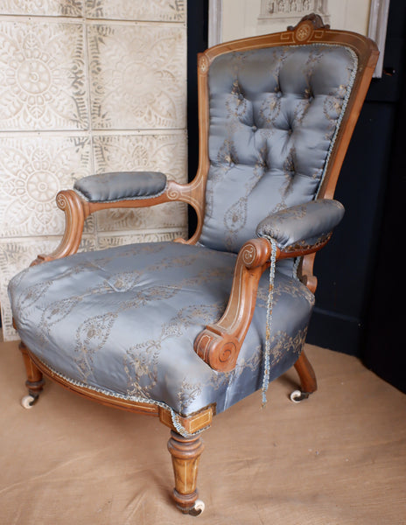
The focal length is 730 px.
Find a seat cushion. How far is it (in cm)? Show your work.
Location: (150, 324)
Opposite edges: (14, 308), (303, 339)
Apparent size = √((303 - 14)² + (339 - 308)²) = 291 px
Physical size ≈ 64.5 cm
Depth = focal length · physical size / apparent size = 730 · 64.5 / 291 = 161.8 cm
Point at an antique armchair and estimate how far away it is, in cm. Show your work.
Location: (229, 260)
Opposite edges: (107, 403), (345, 32)
Apparent size = √((345 - 107)² + (403 - 32)²) = 441 px
Physical size ≈ 106.3 cm
Depth = focal length · physical size / apparent size = 730 · 106.3 / 441 = 176.0 cm
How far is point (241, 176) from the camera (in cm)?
204.6
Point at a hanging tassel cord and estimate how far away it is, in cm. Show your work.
Location: (269, 323)
Opposite edges: (263, 407), (272, 239)
Apparent size = √((272 - 263)² + (407 - 239)²) = 168 px
Physical size ≈ 37.1 cm
Depth = focal length · physical size / apparent size = 730 · 37.1 / 168 = 161.2 cm
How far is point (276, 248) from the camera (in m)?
1.512
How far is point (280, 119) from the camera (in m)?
1.967
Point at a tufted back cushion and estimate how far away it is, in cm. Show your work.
Location: (270, 133)
Opposite edges: (216, 248), (316, 44)
Apparent size = √((316 - 216)² + (248 - 44)²) = 227 px
Physical size ≈ 61.6 cm
Depth = focal length · physical size / apparent size = 730 · 61.6 / 227 = 198.1 cm
